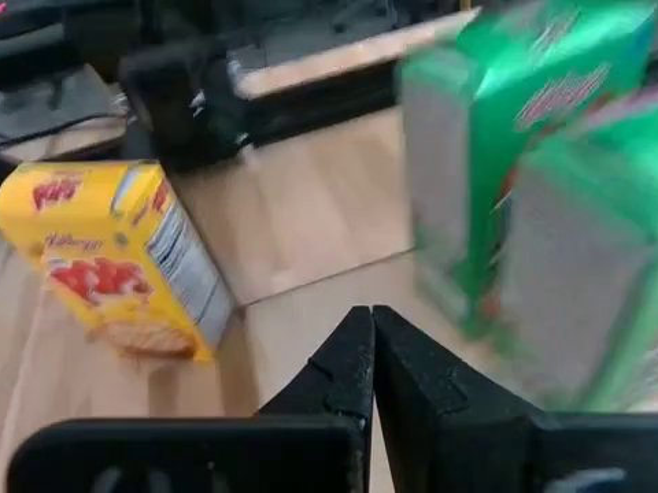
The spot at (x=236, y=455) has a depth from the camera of four centimetres.
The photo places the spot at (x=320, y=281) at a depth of twenty-five centimetres.
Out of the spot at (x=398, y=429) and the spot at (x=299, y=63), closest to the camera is the spot at (x=398, y=429).
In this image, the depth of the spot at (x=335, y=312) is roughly twenty-three centimetres.
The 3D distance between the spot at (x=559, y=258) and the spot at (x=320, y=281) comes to fifteen centimetres.
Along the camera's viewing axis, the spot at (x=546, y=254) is eleven centimetres out.
